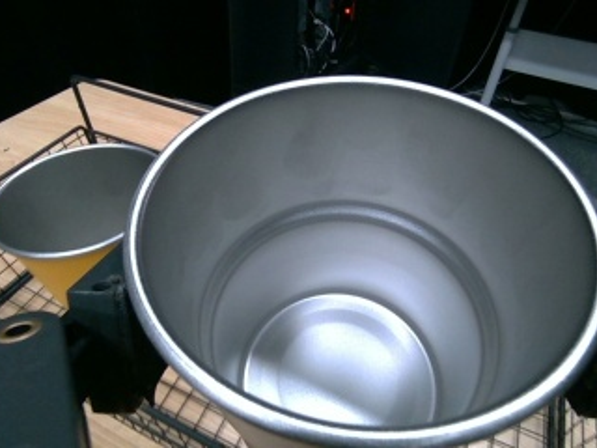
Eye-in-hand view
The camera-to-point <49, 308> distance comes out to 284 mm.
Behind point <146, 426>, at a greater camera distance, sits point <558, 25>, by 1290 mm.
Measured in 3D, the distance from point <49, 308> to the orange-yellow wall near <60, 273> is 127 mm.
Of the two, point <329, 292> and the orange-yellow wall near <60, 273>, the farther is the orange-yellow wall near <60, 273>.
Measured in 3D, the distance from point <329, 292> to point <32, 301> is 263 mm.
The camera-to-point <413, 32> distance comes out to 1510 mm.
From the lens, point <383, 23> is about 1665 mm away.
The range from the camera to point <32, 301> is 289 mm.
